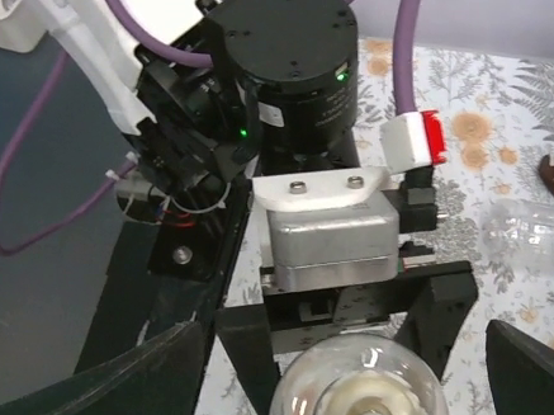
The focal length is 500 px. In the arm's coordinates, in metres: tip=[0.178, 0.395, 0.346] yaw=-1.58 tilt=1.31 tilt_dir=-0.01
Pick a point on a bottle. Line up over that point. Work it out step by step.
Bottle: at (548, 239)
Where the gripper would land: (344, 356)
Offset right in the image ≈ 0.209 m
Offset up in the image ≈ 0.206 m
Image right, in the arm's axes = (cos(yaw), sin(yaw)) = (cos(-1.58), sin(-1.58)) = (-0.009, -1.000)
Image up, in the arm's axes = (-sin(yaw), cos(yaw)) = (1.000, -0.009)
Move = offset right × image right + offset up × image up = 0.209 × (-0.009, -1.000) + 0.206 × (1.000, -0.009) = (0.204, -0.211) m
Target = tip + move = (0.178, 0.395) + (0.204, -0.211) = (0.382, 0.184) m
Distance to move = √(0.204² + (-0.211)²) = 0.293 m
Already lined up (within 0.02 m)? 0.293 ≥ 0.02, so no
